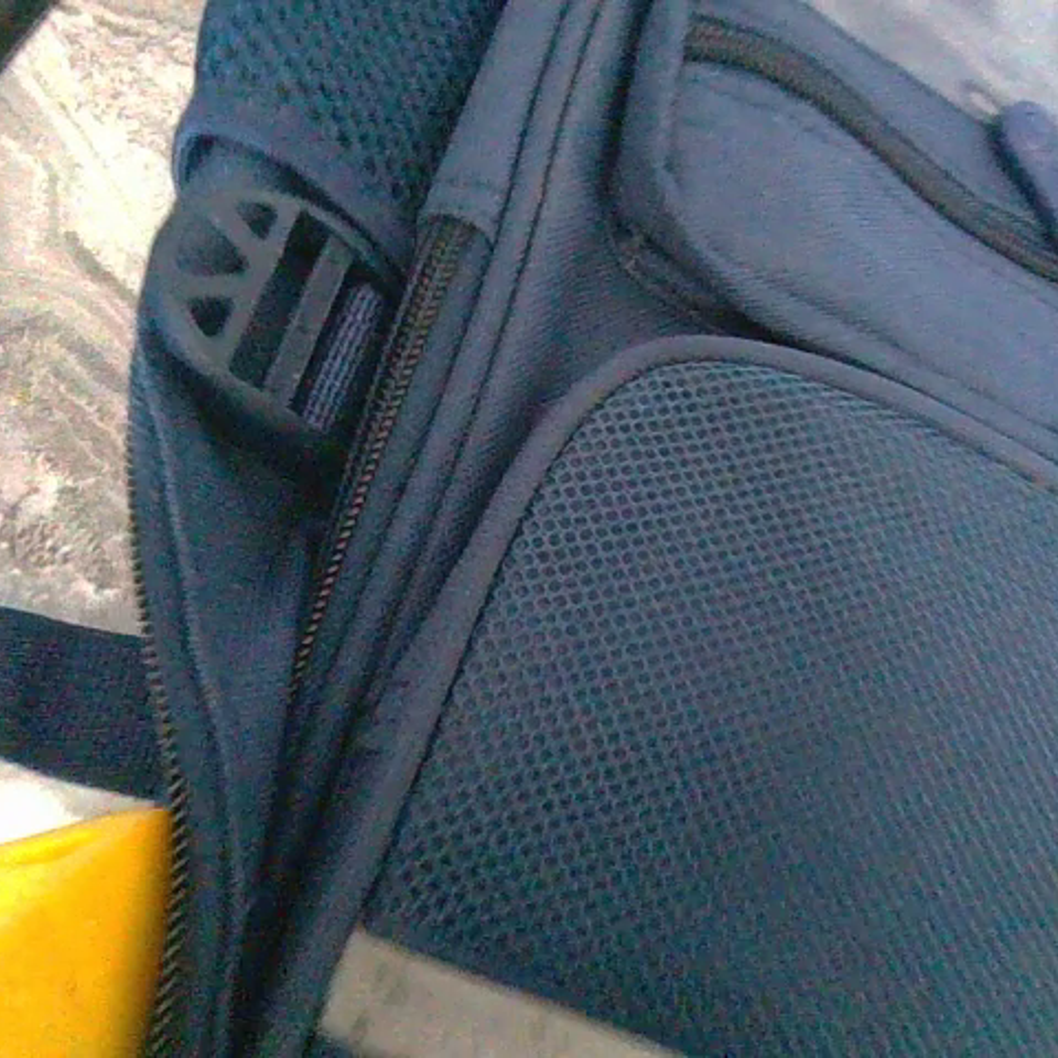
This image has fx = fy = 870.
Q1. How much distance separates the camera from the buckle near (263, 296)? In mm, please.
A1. 110

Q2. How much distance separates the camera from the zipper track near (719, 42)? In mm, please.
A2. 143

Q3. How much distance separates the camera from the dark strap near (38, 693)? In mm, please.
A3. 129

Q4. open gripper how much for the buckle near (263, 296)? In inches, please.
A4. 1.1

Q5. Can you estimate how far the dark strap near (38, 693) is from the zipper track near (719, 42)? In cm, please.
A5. 14.9

